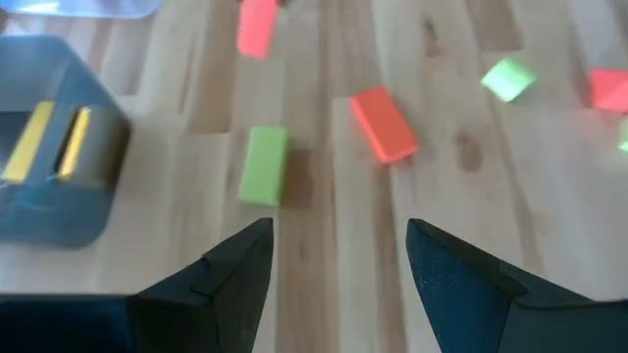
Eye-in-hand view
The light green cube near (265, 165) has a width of 3.0 centimetres.
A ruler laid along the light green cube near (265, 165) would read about 6.3 centimetres.
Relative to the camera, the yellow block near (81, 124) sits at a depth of 21.6 centimetres.
